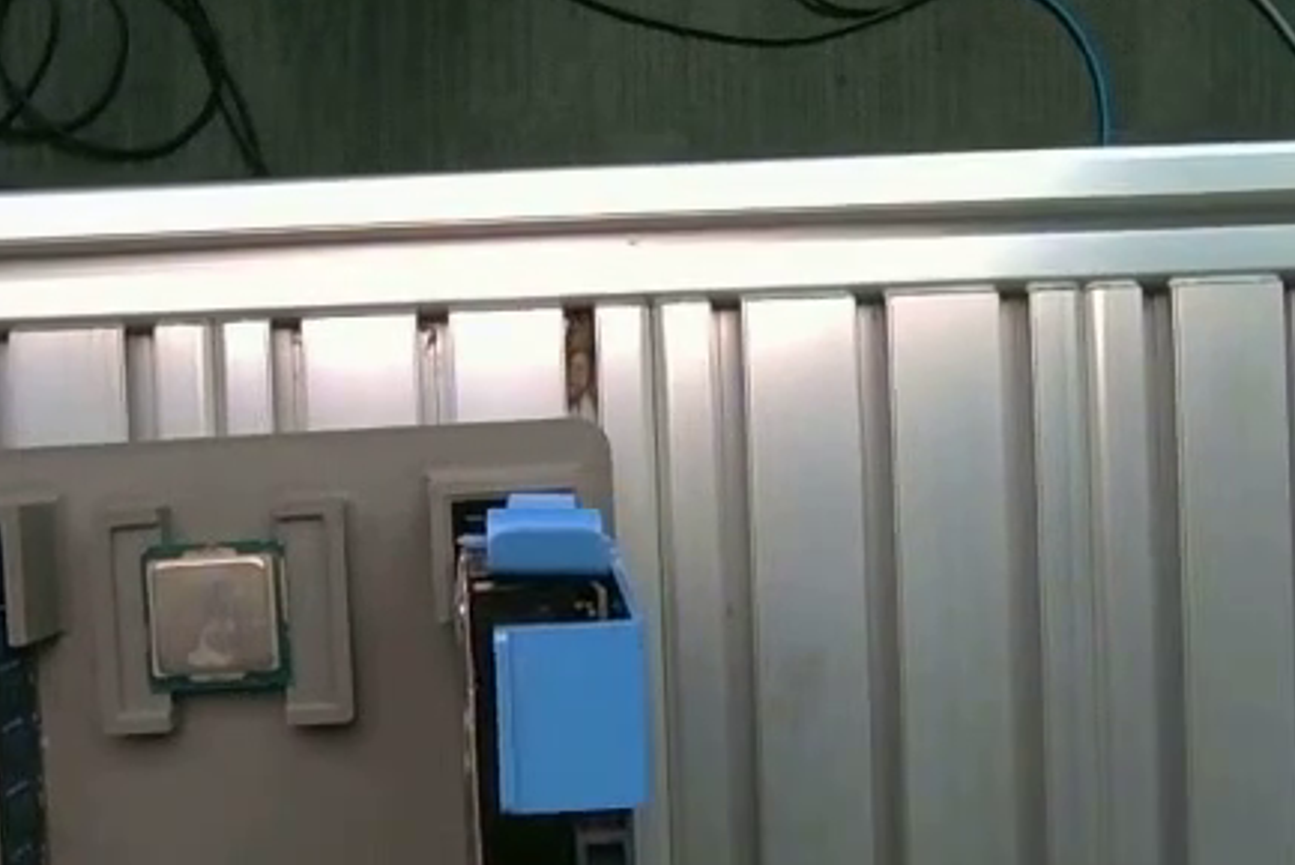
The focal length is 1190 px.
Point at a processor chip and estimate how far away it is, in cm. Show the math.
Location: (216, 627)
Opposite edges: (210, 545), (219, 685)
Apparent size = sqrt((219 - 210)^2 + (685 - 545)^2) = 140 px
Real size ≈ 3.6 cm
Distance from the camera = focal length * real size / apparent size = 1190 * 3.6 / 140 = 30.6 cm
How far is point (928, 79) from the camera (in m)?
1.16
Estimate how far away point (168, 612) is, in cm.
30.3
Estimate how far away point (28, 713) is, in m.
0.31
